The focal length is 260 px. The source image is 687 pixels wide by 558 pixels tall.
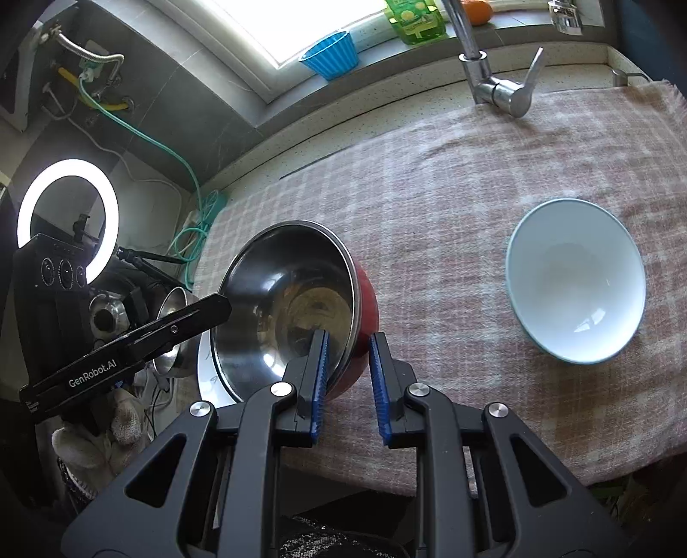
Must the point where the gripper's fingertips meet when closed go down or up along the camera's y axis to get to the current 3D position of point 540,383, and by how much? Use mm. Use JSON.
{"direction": "down", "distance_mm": 47}

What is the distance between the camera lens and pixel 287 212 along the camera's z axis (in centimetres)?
38.4

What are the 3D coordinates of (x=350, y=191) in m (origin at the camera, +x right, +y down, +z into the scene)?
(0.007, -0.102, 0.328)

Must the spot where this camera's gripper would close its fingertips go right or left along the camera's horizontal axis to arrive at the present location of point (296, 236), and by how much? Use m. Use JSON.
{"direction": "left", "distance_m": 0.031}

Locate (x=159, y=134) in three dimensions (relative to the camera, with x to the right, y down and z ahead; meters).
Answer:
(-0.468, -0.347, 0.482)

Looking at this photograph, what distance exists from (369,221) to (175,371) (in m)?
0.333

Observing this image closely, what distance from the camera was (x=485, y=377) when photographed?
172 millimetres

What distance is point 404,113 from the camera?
0.388 meters

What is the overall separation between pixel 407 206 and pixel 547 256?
0.156m

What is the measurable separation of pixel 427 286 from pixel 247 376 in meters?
0.165

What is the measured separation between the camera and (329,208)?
0.335 m

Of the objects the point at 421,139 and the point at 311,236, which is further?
the point at 421,139

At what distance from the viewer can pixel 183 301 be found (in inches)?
14.58

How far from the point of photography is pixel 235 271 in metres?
0.170

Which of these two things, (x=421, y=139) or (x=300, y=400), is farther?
(x=421, y=139)

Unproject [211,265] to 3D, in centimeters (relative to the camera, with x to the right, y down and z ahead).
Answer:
(-25.2, -1.1, 45.8)

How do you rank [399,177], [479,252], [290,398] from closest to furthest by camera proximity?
[290,398] → [479,252] → [399,177]

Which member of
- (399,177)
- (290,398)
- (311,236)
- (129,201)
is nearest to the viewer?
(290,398)

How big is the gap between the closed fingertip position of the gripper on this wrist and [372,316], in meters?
0.020

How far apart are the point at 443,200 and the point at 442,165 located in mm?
50

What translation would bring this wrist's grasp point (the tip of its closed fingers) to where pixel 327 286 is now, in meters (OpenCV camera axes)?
(-0.012, -0.027, 0.041)

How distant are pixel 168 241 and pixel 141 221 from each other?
0.343ft

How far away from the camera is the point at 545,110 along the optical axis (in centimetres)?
21.1

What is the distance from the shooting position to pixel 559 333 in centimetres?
12.4

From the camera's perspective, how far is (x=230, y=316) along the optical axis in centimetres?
16.8

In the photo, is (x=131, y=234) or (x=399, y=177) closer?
(x=399, y=177)
